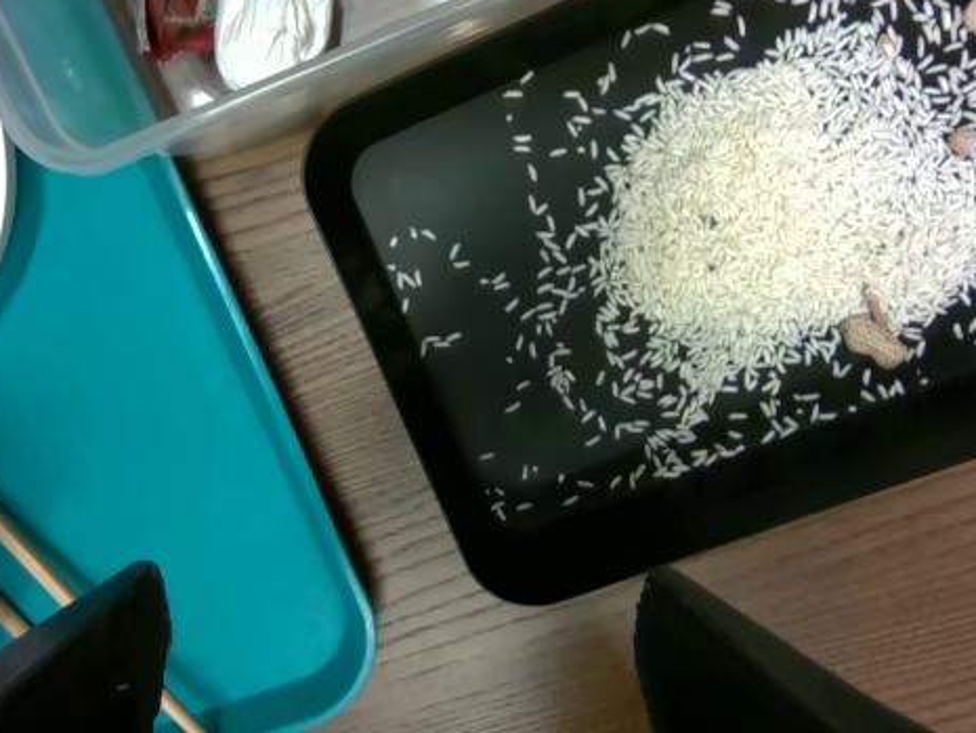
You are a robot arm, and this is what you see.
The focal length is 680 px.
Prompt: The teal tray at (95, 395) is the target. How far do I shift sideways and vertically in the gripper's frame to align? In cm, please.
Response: The sideways and vertical offset from the gripper's axis to the teal tray at (95, 395) is 12.6 centimetres left and 6.1 centimetres down.

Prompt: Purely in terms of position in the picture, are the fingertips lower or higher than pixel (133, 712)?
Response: The fingertips are higher in the picture.

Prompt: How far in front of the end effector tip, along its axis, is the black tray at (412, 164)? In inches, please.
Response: Approx. 7.4 inches.

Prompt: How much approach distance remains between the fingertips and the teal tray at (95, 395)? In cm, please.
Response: Around 17.4 centimetres to go.

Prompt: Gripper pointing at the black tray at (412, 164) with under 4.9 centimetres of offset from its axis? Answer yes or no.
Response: Yes.

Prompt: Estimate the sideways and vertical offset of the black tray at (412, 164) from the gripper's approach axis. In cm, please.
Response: The alignment correction needed for the black tray at (412, 164) in the tool frame is 0.4 centimetres right and 2.9 centimetres up.

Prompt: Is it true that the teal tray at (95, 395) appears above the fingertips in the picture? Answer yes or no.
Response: Yes.

